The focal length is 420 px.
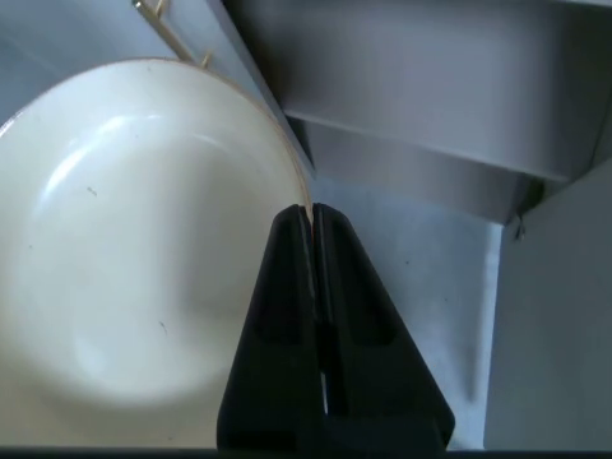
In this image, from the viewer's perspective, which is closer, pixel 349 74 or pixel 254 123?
pixel 254 123

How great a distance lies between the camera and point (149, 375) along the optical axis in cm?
17.4

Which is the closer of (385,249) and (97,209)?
(97,209)

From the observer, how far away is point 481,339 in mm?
903

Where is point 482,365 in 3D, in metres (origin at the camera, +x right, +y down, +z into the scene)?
(0.371, 0.287, 0.899)

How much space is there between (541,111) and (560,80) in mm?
48

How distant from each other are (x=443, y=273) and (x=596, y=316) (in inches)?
21.35

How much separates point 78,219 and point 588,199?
504 millimetres

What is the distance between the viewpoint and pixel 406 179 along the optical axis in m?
0.864

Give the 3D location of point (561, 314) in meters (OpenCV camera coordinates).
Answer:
(0.282, 0.094, 0.475)

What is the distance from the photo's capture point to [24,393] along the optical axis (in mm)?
166

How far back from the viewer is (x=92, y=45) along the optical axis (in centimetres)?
46.1

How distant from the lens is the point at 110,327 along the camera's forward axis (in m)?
0.180

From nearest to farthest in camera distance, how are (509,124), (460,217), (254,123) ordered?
(254,123), (509,124), (460,217)

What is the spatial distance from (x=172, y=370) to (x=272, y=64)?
585 mm

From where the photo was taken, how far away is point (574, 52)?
0.573 meters

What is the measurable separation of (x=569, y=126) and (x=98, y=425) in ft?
2.031

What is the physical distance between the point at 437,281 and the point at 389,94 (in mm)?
475

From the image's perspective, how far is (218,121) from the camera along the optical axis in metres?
0.171

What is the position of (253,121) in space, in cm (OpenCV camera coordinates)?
(-2.1, -4.2, 16.2)

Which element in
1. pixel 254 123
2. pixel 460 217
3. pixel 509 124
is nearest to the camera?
pixel 254 123

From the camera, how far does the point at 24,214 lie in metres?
0.184

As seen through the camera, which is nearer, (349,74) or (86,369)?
(86,369)
